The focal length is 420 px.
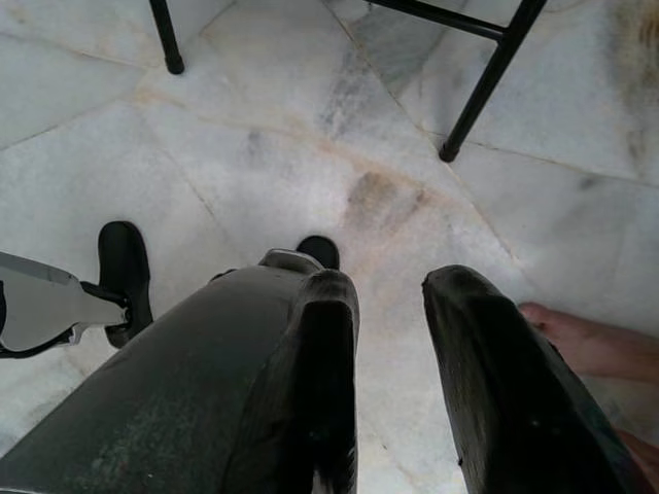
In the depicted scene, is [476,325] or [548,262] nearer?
[476,325]

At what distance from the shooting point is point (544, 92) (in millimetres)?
618

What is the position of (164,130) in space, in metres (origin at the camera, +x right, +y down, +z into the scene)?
(-0.252, -0.171, 0.634)

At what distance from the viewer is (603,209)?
2.085 ft

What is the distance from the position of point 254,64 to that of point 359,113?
0.562 ft

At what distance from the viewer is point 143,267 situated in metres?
0.643

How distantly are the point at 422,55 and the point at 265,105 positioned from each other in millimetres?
250

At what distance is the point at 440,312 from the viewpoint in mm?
90

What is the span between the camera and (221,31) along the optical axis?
614 mm

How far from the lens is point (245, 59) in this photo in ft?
2.014

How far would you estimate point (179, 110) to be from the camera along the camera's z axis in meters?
0.632

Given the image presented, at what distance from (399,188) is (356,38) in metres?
0.233

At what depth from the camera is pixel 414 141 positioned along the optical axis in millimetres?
634

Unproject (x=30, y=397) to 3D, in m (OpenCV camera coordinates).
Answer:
(-0.468, 0.243, 0.650)

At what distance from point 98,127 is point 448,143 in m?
0.527

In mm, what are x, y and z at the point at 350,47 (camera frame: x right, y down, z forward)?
(31, -289, 618)

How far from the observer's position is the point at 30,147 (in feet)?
2.087

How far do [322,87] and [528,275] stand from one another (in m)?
0.423

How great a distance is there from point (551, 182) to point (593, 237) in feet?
0.349

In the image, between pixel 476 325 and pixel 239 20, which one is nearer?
pixel 476 325
